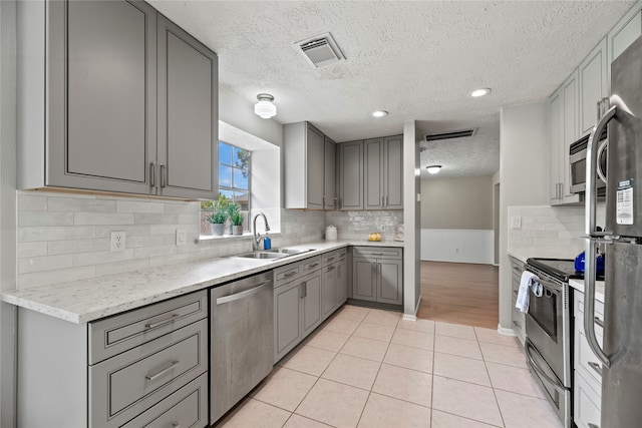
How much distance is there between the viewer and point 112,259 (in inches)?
64.1

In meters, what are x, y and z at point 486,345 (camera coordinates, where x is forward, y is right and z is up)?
(2.67, 1.61, -1.28)

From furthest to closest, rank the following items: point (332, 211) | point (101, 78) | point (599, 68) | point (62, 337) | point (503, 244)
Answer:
point (332, 211) > point (503, 244) > point (599, 68) > point (101, 78) > point (62, 337)

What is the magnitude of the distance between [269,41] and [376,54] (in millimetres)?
751

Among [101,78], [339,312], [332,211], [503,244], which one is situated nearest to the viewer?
[101,78]

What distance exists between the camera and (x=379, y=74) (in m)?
2.24

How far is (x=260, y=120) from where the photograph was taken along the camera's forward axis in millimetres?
2994

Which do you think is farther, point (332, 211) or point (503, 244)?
point (332, 211)

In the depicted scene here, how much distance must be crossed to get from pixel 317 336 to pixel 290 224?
1411 millimetres

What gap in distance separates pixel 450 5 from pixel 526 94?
166cm

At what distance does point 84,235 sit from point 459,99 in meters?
3.19

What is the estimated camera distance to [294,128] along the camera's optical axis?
342cm

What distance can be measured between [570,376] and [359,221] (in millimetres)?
3079

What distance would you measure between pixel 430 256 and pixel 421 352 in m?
5.76

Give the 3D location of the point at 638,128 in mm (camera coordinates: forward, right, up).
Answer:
(784, 909, 244)

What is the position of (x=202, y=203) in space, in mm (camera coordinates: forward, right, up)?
(2494, -1082, 91)

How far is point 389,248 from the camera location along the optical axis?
11.7ft

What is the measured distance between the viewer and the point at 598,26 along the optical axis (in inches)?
65.3

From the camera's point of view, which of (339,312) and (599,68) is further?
(339,312)

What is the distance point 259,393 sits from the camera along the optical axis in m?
1.93

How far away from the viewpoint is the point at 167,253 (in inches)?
77.2

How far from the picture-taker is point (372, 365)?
2293mm

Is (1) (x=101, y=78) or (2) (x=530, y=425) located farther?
(2) (x=530, y=425)
